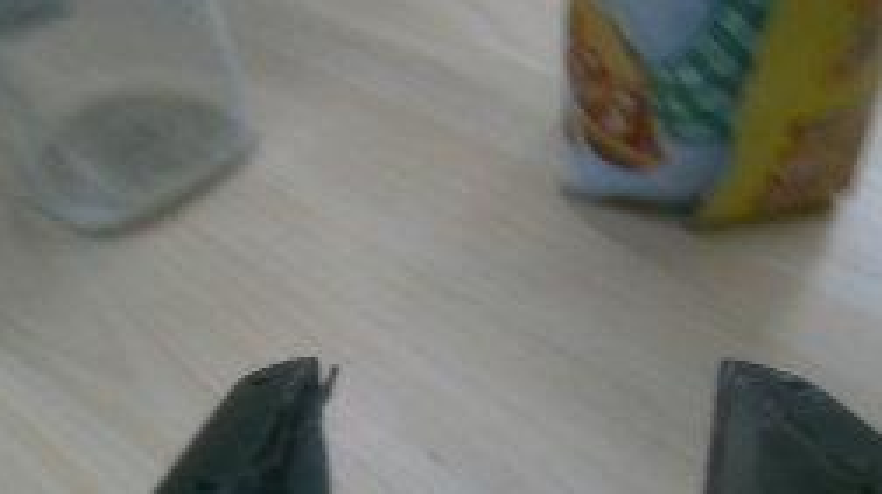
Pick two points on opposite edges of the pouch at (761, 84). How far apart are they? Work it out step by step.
Physical span ~ 7.4 cm
Edge pixels: (568, 84), (880, 84)
Span in pixels = 880 - 568 = 312 px
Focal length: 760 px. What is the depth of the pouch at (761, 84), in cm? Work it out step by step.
Distance from the camera = focal length * physical span / span in pixels = 760 * 7.4 / 312 = 18.0 cm
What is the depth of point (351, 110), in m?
0.272
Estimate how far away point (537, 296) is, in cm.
20.1
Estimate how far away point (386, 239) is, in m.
0.223
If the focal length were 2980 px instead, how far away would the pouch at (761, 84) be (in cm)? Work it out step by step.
Distance from the camera = focal length * physical span / span in pixels = 2980 * 7.4 / 312 = 70.7 cm
